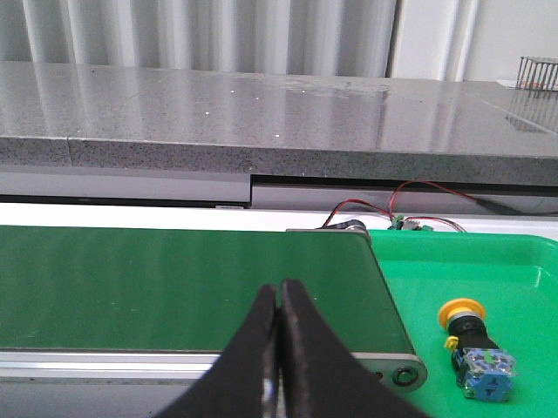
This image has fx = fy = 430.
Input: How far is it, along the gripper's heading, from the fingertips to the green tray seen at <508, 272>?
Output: ~0.313 m.
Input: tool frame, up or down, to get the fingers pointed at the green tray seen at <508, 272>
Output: Down.
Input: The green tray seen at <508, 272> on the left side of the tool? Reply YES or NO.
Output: NO.
